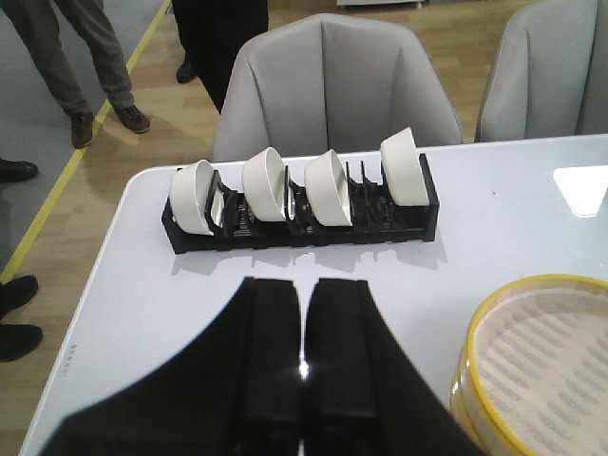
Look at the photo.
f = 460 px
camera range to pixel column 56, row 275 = 189.1 centimetres
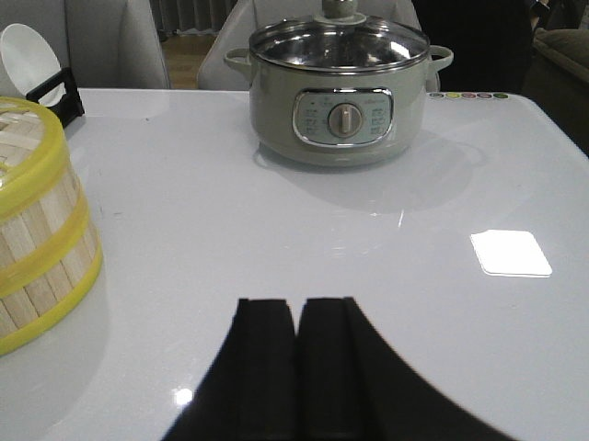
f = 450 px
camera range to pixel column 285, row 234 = 49.6 centimetres
